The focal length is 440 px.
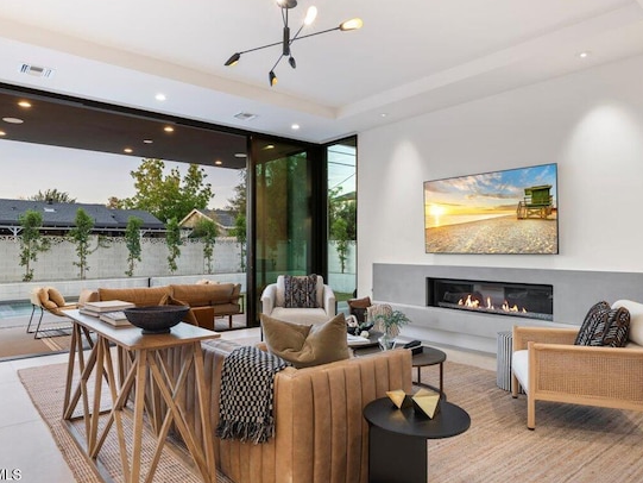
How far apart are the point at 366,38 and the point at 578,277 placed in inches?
118

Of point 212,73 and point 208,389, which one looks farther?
point 212,73

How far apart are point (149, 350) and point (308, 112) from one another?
13.7 ft

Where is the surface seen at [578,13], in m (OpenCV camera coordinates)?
(2.02, -1.79, 3.48)

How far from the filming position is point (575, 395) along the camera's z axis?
2.89m

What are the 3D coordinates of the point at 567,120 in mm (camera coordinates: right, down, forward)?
(2430, -1191, 4368)

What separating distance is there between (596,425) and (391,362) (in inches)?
70.0

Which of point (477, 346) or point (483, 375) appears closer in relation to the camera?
point (483, 375)

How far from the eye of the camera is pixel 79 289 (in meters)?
7.91

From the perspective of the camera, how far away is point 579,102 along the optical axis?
4284 millimetres

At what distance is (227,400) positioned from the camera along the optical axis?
2.02 m

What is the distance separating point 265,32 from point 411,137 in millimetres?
2651

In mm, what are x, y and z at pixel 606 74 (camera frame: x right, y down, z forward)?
(2652, -1553, 4118)

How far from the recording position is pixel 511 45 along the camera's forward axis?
4.03m

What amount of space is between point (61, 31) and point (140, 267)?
5.48 metres

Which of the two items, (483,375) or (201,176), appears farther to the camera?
(201,176)

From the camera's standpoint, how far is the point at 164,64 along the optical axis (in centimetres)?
433

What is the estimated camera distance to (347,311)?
262 inches

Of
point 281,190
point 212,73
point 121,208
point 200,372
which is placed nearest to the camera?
point 200,372

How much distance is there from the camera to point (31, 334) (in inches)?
235

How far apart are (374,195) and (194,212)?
4364 mm

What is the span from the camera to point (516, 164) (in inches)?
187

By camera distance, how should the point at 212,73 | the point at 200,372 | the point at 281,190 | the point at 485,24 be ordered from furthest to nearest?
the point at 281,190 > the point at 212,73 > the point at 485,24 > the point at 200,372
